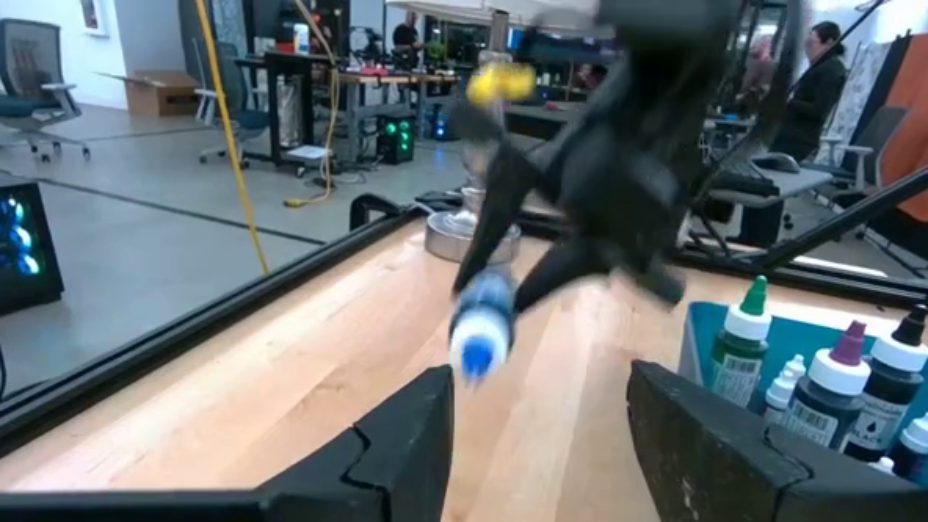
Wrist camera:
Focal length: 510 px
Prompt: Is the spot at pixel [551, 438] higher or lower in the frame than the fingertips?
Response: lower

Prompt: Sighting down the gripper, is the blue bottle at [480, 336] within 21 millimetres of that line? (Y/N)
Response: N

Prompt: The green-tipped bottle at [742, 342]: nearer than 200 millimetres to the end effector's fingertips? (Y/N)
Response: N

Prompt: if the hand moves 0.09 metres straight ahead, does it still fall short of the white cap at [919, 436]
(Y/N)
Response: Y

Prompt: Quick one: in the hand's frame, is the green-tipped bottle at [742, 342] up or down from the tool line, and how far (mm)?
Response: down by 90 millimetres

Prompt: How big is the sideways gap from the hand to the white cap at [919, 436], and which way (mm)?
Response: right by 269 millimetres

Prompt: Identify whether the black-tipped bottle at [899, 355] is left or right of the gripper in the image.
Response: right

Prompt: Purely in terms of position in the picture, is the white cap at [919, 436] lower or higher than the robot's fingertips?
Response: lower

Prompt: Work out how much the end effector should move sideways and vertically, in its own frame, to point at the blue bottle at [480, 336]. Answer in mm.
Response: left by 15 millimetres; down by 46 millimetres

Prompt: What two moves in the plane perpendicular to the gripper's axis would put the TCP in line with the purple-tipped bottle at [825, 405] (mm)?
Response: right by 181 millimetres; down by 106 millimetres

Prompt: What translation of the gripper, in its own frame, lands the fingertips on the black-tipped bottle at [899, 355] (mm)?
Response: right by 241 millimetres; down by 89 millimetres; forward by 180 millimetres

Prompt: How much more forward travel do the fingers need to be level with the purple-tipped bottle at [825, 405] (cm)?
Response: 15.1 centimetres

